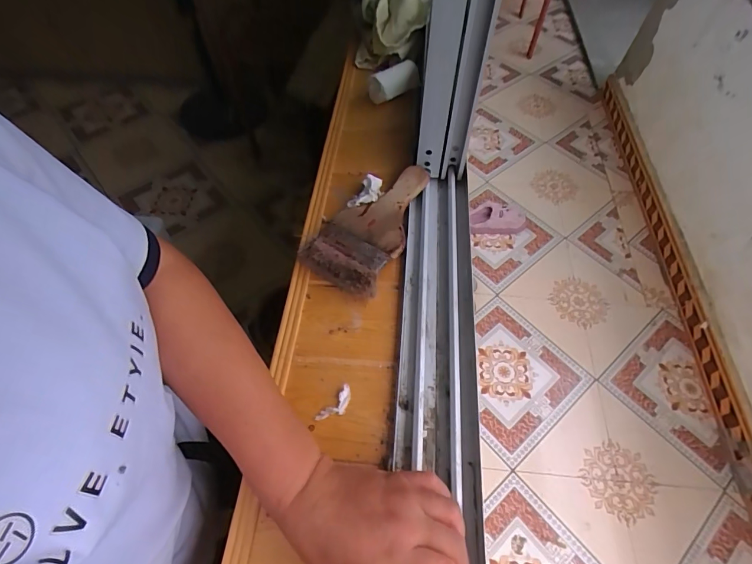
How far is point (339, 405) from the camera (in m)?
0.371
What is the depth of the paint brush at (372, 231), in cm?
48.8
